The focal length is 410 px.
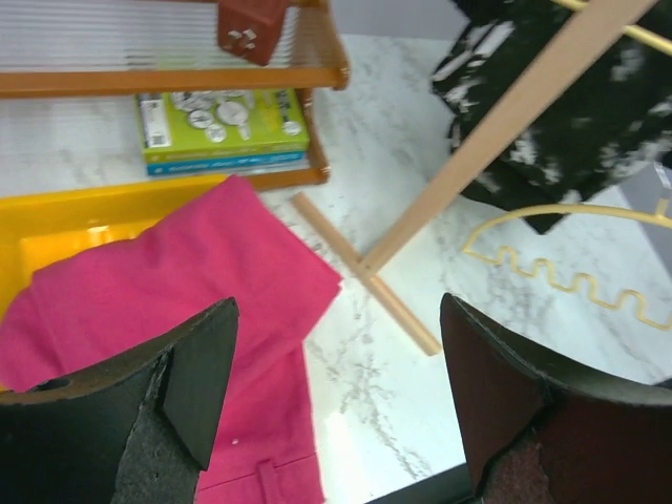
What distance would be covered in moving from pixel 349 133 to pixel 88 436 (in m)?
0.618

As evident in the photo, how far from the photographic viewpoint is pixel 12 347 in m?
0.326

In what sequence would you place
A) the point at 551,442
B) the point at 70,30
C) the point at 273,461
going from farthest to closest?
the point at 70,30 > the point at 273,461 > the point at 551,442

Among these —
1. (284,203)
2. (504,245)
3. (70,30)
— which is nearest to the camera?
(70,30)

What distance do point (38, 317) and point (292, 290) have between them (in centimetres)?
21.5

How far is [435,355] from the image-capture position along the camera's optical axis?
53.0 cm

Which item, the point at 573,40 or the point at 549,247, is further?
the point at 549,247

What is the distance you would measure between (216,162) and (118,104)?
0.548 ft

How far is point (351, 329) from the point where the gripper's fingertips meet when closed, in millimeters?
370

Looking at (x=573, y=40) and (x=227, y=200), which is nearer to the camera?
(x=573, y=40)

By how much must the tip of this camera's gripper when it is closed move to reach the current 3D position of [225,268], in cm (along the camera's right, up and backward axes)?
(-10.4, 0.5, -22.3)

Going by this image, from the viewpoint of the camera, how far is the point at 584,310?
63.4 cm

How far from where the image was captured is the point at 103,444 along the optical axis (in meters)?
0.066

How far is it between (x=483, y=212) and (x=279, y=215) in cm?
32.7

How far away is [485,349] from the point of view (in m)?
0.099

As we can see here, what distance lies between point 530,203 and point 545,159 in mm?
88

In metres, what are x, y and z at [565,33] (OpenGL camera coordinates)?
(0.124, 0.122, -0.225)

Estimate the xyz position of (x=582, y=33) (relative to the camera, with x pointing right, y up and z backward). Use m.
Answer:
(0.130, 0.119, -0.220)

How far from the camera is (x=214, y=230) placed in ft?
1.222

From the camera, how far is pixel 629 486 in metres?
0.055

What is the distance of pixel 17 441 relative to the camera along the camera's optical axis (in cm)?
5.1

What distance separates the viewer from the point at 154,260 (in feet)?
1.226

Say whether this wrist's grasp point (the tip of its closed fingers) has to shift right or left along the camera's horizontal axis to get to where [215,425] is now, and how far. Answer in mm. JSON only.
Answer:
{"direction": "left", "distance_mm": 35}

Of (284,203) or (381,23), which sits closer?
(284,203)

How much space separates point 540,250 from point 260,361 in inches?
19.52

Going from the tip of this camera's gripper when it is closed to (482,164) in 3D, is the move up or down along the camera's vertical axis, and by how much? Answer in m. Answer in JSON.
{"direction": "up", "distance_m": 0.087}

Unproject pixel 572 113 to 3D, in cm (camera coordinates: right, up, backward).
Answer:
(21.7, 13.1, -38.3)
